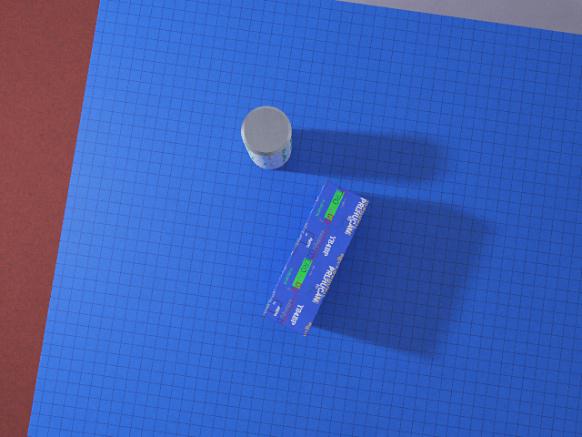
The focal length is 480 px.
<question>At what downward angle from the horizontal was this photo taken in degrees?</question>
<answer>~87 degrees</answer>
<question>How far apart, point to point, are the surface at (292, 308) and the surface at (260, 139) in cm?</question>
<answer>~22 centimetres</answer>
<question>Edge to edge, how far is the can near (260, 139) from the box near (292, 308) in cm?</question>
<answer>~7 centimetres</answer>
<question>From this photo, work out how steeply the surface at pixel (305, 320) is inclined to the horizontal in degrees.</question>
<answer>~0 degrees</answer>
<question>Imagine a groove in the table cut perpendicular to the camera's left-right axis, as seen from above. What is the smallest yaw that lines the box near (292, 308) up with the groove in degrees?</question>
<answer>~26 degrees</answer>
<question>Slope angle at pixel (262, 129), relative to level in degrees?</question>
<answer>~0 degrees</answer>
